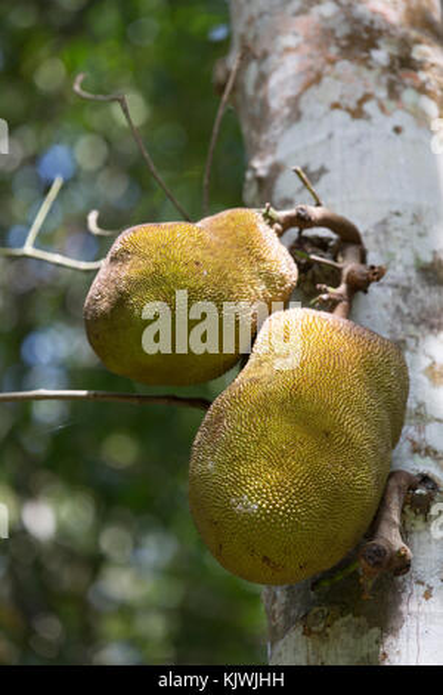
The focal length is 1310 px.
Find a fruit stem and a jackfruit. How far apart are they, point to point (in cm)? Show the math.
Fruit stem: at (389, 531), depth ≈ 142.9 cm
Jackfruit: at (299, 448), depth ≈ 143.4 cm
Offset across the image ≈ 13.3 cm
Depth offset = 143.4 - 142.9 = 0.5 cm
Distance = √(offset across the image² + depth offset²) = √(13.3² + 0.5²) = 13.3 cm
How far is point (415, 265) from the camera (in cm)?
173.5
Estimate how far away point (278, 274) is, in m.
1.66
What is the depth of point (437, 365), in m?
1.65
